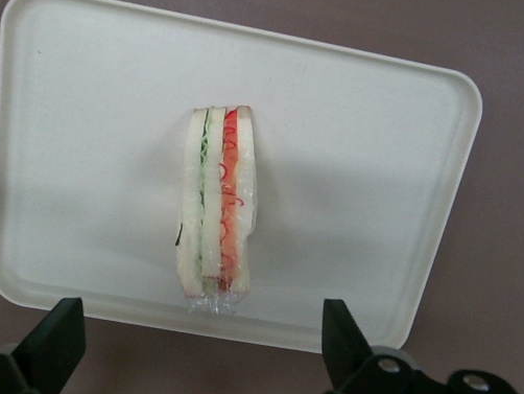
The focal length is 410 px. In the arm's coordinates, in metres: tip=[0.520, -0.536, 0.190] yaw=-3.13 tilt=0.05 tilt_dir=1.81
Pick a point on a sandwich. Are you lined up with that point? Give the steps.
Sandwich: pixel (216, 210)
Going straight down, the gripper lands at: (215, 218)
Offset right in the picture ~ 0.001 m
Offset up in the picture ~ 0.004 m
Picture right, in the arm's axes = (cos(yaw), sin(yaw)) = (cos(-3.13), sin(-3.13)) = (-1.000, -0.012)
Picture up, in the arm's axes = (-sin(yaw), cos(yaw)) = (0.012, -1.000)
Move = offset right * picture right + offset up * picture up = 0.001 * (-1.000, -0.012) + 0.004 * (0.012, -1.000) = (-0.001, -0.004) m
New position = tip + move = (0.520, -0.536) + (-0.001, -0.004) = (0.519, -0.540) m
Length of the move = sqrt((-0.001)**2 + (-0.004)**2) = 0.004 m
Lined up (within 0.02 m)? 0.004 < 0.02, so yes
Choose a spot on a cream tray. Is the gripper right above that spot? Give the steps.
Cream tray: pixel (89, 126)
Going straight down, the gripper lands at: (215, 218)
Offset right in the picture ~ -0.104 m
Offset up in the picture ~ 0.055 m
Picture right, in the arm's axes = (cos(yaw), sin(yaw)) = (cos(-3.13), sin(-3.13)) = (-1.000, -0.012)
Picture up, in the arm's axes = (-sin(yaw), cos(yaw)) = (0.012, -1.000)
Move = offset right * picture right + offset up * picture up = -0.104 * (-1.000, -0.012) + 0.055 * (0.012, -1.000) = (0.105, -0.054) m
New position = tip + move = (0.520, -0.536) + (0.105, -0.054) = (0.625, -0.590) m
Length of the move = sqrt(0.105**2 + (-0.054)**2) = 0.118 m
Lined up (within 0.02 m)? 0.118 >= 0.02, so no
